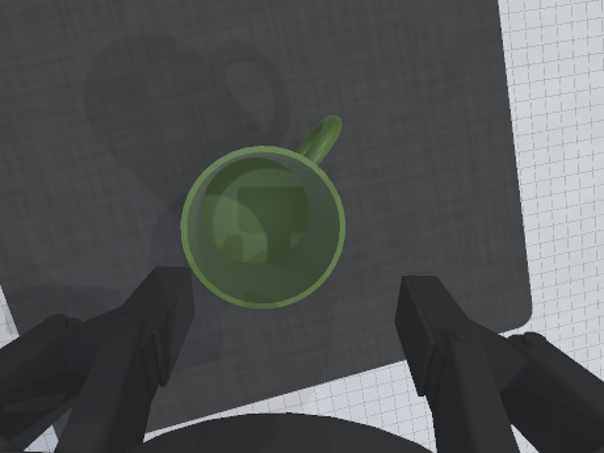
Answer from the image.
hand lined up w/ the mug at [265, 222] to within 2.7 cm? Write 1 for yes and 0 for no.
0
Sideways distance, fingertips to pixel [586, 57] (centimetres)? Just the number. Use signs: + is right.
+23.2
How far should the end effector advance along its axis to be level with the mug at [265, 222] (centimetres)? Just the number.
18.6
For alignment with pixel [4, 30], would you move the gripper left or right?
left
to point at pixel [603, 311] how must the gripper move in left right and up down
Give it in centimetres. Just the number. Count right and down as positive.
[+27.9, +15.5]
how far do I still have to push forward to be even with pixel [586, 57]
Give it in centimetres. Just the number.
26.7
